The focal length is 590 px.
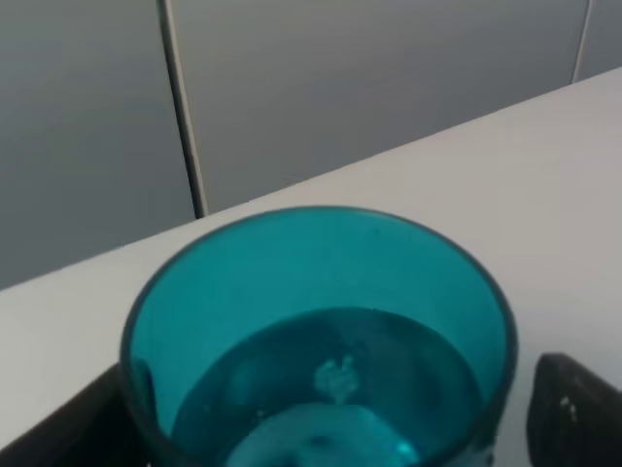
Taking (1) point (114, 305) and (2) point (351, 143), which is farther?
(2) point (351, 143)

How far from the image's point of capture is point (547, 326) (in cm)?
22.9

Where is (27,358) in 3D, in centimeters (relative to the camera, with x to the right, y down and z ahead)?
(-10.4, 4.7, 22.0)

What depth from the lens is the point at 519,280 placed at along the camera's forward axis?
0.25 meters

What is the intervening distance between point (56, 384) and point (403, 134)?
1.226 feet

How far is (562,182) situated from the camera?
1.046 feet

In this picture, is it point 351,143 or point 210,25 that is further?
point 351,143

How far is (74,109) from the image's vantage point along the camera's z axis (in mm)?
380

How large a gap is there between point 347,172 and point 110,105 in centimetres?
16.9

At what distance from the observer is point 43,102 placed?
14.50 inches

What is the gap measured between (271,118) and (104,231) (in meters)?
0.15

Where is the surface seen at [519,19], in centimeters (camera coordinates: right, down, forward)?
(17.8, -17.9, 50.7)

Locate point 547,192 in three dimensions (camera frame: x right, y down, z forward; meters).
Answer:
(0.124, -0.020, 0.311)

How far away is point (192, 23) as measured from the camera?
0.39 metres

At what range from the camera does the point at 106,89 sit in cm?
38.3

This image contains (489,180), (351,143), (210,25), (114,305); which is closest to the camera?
(114,305)

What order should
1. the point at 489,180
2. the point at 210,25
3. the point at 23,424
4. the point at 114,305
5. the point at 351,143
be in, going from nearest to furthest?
1. the point at 23,424
2. the point at 114,305
3. the point at 489,180
4. the point at 210,25
5. the point at 351,143

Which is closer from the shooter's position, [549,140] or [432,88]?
[549,140]

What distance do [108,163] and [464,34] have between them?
30.0 cm

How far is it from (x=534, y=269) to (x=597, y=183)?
9.1 centimetres

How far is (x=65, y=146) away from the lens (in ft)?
1.27

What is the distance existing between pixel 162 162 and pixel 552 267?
0.904 ft

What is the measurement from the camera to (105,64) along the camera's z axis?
1.230 feet
